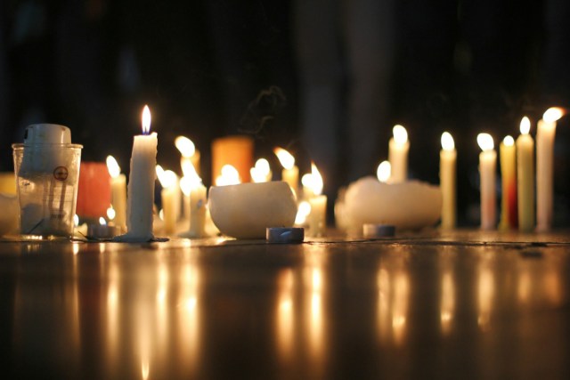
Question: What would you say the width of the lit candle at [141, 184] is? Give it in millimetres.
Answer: 23 mm

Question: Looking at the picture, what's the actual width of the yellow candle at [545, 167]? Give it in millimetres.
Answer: 20 mm

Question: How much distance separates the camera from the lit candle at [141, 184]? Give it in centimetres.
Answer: 93.8 cm

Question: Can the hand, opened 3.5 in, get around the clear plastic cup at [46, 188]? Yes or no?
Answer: yes

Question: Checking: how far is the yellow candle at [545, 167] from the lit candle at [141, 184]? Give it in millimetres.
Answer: 517 mm

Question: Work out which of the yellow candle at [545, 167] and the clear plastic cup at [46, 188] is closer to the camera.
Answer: the clear plastic cup

